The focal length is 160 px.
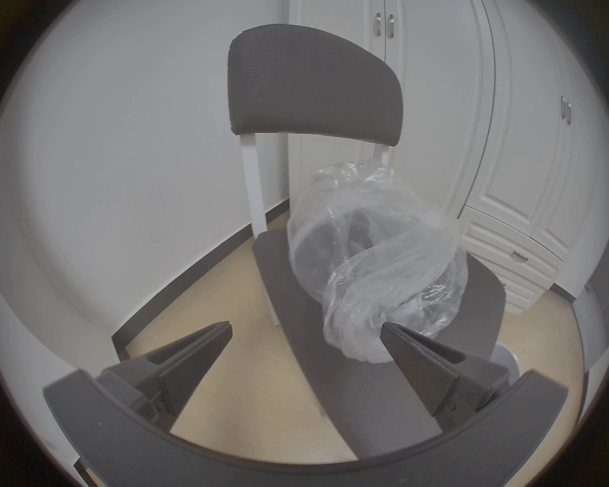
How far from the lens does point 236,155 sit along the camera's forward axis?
0.717m

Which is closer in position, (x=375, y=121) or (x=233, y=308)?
(x=375, y=121)

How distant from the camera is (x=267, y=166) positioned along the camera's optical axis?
3.086 ft

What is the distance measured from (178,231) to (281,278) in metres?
0.637

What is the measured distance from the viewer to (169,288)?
0.596m

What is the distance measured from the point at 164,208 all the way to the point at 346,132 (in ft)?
2.177

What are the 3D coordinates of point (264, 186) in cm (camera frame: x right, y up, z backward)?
(-24.7, 35.9, -96.7)

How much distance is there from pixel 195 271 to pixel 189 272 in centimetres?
3.6

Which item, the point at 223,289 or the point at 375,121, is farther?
the point at 223,289

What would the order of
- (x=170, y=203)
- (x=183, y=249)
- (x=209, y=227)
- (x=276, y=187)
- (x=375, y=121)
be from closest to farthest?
(x=375, y=121)
(x=170, y=203)
(x=183, y=249)
(x=209, y=227)
(x=276, y=187)

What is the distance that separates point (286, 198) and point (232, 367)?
1104 millimetres

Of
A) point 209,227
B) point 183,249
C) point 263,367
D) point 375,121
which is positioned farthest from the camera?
point 209,227

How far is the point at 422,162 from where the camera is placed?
48.3 centimetres

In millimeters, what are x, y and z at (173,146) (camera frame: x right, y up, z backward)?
(-480, 360, -448)

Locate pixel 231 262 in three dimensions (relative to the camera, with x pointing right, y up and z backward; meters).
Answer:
(-0.393, -0.099, -0.839)

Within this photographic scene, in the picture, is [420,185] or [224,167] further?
[224,167]

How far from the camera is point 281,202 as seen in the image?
46.66 inches

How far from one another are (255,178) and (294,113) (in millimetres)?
121

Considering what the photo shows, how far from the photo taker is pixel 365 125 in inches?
10.90

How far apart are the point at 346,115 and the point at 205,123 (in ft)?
1.991

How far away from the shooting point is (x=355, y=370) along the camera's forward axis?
120 mm

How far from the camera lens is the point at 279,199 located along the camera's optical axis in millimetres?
1162

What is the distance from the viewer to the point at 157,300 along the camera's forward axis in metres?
0.542
